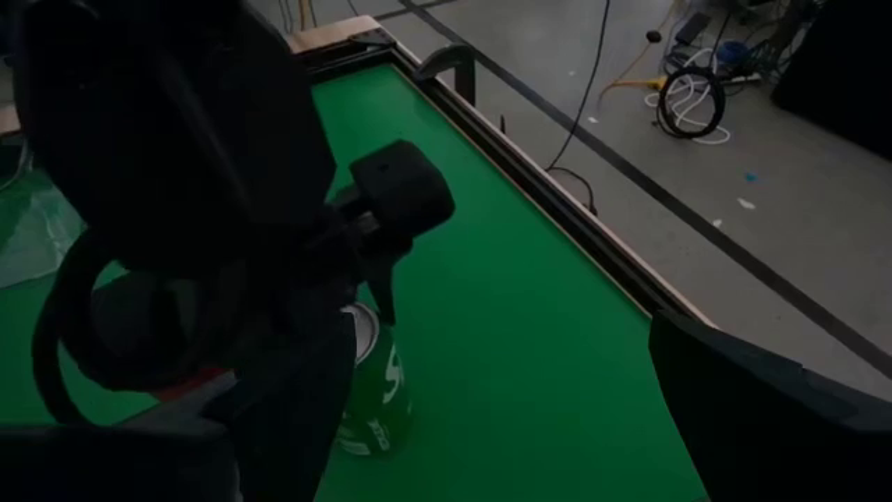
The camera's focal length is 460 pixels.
Question: Report the horizontal and vertical correction that brings the gripper in line with the green soda can at (372, 431).
A) 6.3 cm right, then 16.5 cm down B) 6.3 cm right, then 16.5 cm up C) 6.3 cm left, then 16.5 cm down D) 6.3 cm left, then 16.5 cm up
Answer: C

